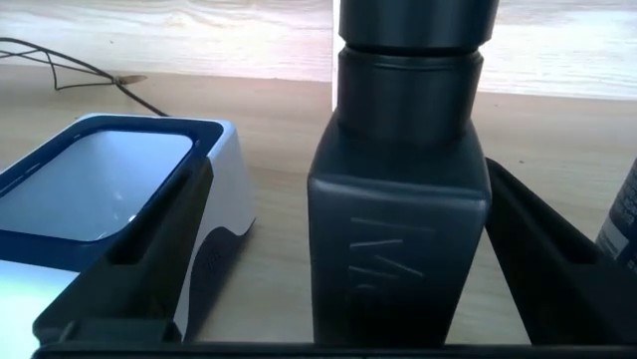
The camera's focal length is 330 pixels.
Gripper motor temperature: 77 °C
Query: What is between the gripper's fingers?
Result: A black square-sided bottle.
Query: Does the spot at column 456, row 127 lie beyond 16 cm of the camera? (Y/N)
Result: N
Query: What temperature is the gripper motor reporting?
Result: The gripper motor is reporting 77 °C.
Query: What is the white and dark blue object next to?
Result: It is to the left of the black bottle, on the wooden surface.
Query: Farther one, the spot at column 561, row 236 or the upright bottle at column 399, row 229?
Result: Probably the spot at column 561, row 236.
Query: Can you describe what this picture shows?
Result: A gripper's black fingers are on either side of a black square-sided bottle on a light wooden surface, with a white and dark blue object to the left, a thin dark wire behind it and part of a dark container at the right edge.
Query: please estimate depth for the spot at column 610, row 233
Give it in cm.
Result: The depth is 10.0 cm.
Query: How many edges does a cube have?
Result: A cube has 12 edges.
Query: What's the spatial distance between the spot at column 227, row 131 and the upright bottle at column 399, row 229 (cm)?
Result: About 11.6 cm.
